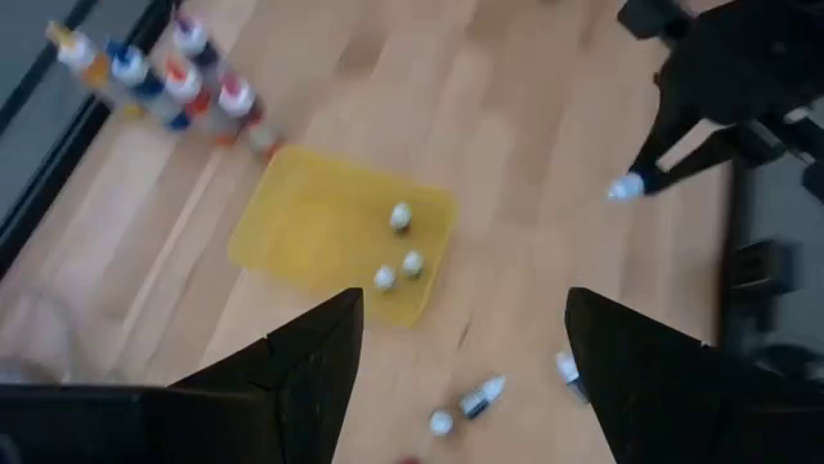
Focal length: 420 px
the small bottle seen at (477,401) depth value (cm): 37.3
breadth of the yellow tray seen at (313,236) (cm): 13.2
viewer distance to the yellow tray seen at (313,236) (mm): 449
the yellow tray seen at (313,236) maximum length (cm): 22.0
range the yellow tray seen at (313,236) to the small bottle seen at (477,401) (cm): 23.4
